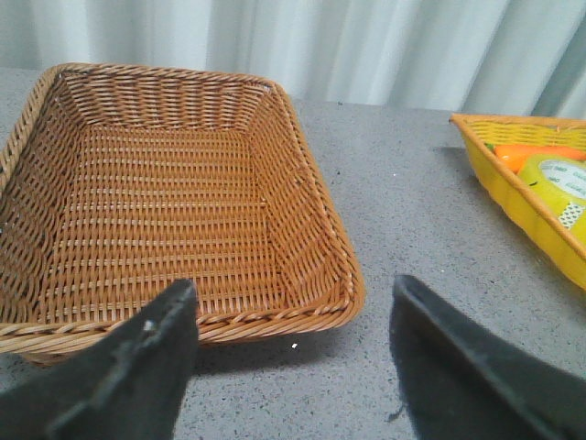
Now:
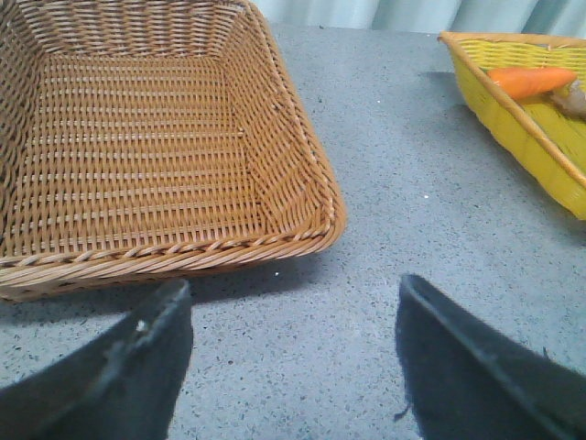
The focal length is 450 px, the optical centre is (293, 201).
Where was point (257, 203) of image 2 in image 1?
[278, 273]
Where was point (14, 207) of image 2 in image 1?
[49, 271]
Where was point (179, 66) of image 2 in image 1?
[208, 139]
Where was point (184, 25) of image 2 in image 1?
[215, 102]
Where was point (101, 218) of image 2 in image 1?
[129, 284]
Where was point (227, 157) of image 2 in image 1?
[250, 226]
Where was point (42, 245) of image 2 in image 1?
[74, 309]
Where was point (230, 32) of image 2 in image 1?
[256, 109]
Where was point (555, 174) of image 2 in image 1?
[569, 253]
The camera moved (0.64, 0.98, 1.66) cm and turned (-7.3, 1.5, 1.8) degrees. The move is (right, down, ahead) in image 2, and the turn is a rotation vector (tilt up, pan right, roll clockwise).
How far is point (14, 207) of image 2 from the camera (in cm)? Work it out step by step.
Match in image 1: (49, 271)
Lens distortion: small
With the camera's turn undone = (49, 271) rotated by (7.3, -1.5, -1.8) degrees = (38, 222)
Parallax in x = 38 − 14 = 24 px
Pixels from centre = 38 − 293 = -255 px
Depth = (focal length × move right − pixels from centre × move ahead) / parallax = (450 × 0.64 − (-255) × 1.66) / 24 = (288 − (-423.3)) / 24 = 711.3 / 24 = 29.6 cm
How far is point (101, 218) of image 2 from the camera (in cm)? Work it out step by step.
Match in image 1: (129, 284)
Lens distortion: small
With the camera's turn undone = (129, 284) rotated by (7.3, -1.5, -1.8) degrees = (120, 232)
Parallax in x = 120 − 101 = 19 px
Pixels from centre = 120 − 293 = -173 px
Depth = (focal length × move right − pixels from centre × move ahead) / parallax = (450 × 0.64 − (-173) × 1.66) / 19 = (288 − (-287.18)) / 19 = 575.18 / 19 = 30.3 cm
